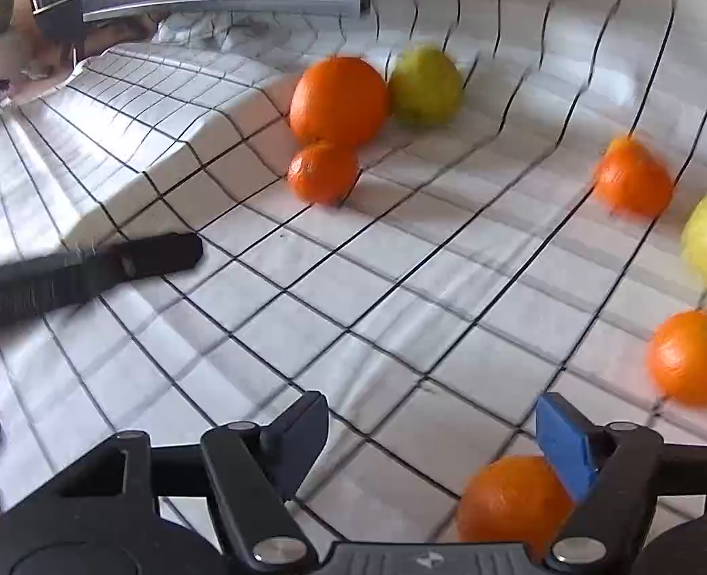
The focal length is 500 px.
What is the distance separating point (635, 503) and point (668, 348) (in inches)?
5.60

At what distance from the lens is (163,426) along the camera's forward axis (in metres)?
0.221

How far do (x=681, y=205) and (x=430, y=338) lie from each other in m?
0.198

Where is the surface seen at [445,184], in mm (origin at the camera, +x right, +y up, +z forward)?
(60, 68, 327)

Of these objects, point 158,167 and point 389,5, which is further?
point 389,5

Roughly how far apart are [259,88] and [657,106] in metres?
0.306

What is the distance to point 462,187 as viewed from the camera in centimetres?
32.3

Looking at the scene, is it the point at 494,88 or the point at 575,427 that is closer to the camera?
the point at 575,427

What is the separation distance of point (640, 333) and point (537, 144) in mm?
189

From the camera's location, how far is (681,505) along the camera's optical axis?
0.458 feet

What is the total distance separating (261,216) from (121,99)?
0.274 metres

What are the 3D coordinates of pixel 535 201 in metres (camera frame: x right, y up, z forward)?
(0.113, 0.054, 0.302)

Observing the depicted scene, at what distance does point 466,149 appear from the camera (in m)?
0.359

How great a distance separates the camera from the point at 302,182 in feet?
1.016

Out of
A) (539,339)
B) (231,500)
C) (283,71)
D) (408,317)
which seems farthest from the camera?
(283,71)

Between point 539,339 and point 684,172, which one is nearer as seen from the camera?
point 539,339

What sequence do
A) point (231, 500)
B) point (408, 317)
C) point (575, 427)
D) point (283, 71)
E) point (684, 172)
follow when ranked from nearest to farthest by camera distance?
1. point (231, 500)
2. point (575, 427)
3. point (408, 317)
4. point (684, 172)
5. point (283, 71)

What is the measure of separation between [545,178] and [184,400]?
0.856 feet

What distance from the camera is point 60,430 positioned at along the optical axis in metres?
0.224

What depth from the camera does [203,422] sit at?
22.0 cm

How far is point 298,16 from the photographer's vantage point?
517 mm

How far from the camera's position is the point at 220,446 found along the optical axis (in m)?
0.088

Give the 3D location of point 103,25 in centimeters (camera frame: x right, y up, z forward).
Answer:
(-51.3, 50.4, 82.2)
